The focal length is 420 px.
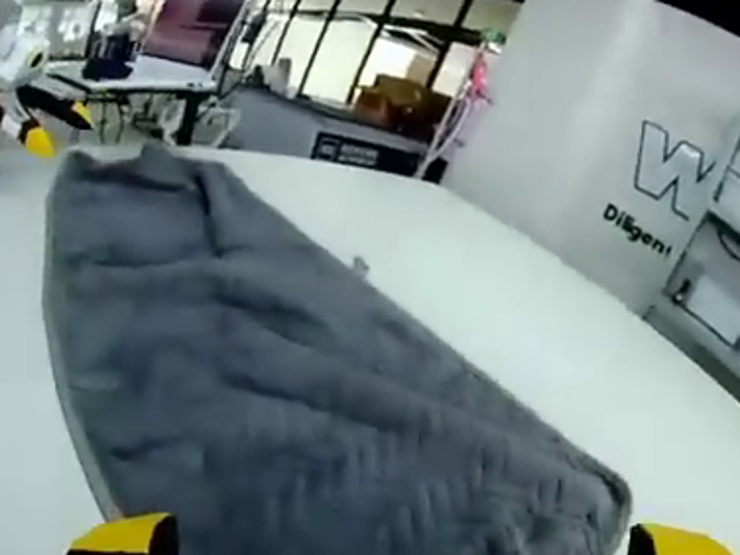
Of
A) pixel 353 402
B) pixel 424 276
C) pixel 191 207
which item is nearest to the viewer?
pixel 353 402

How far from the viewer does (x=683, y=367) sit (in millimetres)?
689

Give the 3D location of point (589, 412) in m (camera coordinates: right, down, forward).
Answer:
(0.233, 0.138, 0.381)

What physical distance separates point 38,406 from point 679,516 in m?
0.520

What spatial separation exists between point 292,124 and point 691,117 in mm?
2504

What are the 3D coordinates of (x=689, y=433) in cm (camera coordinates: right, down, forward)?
(44.8, 20.3, 42.5)

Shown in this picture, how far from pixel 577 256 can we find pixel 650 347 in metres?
1.979

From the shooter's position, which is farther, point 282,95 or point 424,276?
point 282,95

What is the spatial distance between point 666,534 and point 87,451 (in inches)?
9.68

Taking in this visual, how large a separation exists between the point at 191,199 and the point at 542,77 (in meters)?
2.676

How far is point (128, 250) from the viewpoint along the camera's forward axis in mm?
337

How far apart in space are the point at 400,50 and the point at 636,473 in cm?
464.1

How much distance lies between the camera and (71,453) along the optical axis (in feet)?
0.531

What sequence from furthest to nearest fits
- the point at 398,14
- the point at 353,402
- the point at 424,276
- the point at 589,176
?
the point at 398,14
the point at 589,176
the point at 424,276
the point at 353,402

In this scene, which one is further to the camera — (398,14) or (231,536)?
(398,14)

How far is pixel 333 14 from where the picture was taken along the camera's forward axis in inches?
185.11

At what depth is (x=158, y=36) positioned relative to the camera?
2.483 feet

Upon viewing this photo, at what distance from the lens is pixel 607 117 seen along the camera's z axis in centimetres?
224.5

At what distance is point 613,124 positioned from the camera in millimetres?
2236

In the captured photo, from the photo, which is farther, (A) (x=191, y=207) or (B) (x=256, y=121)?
(B) (x=256, y=121)

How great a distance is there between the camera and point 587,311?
710 millimetres

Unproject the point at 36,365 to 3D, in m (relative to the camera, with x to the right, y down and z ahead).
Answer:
(-0.214, 0.046, 0.198)

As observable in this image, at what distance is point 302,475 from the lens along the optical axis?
0.663ft
